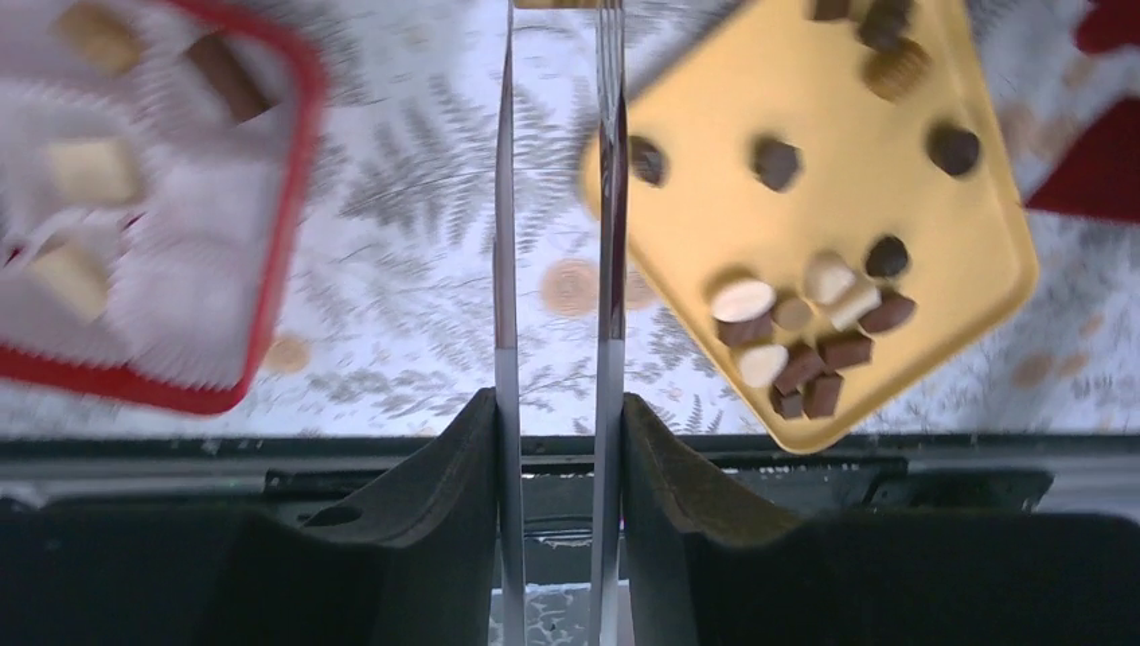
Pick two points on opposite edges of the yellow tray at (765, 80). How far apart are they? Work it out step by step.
Real size ≈ 22.1 cm
Opposite edges: (672, 308), (984, 83)
Size in pixels = sqrt((984 - 672)^2 + (308 - 83)^2) = 385 px
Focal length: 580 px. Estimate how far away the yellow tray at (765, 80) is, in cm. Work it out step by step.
Distance = focal length * real size / size in pixels = 580 * 22.1 / 385 = 33.3 cm
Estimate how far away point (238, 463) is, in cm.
37.2
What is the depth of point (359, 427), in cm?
37.3
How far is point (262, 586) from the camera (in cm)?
3.9
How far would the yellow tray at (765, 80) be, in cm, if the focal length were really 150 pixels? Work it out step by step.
Distance = focal length * real size / size in pixels = 150 * 22.1 / 385 = 8.6 cm
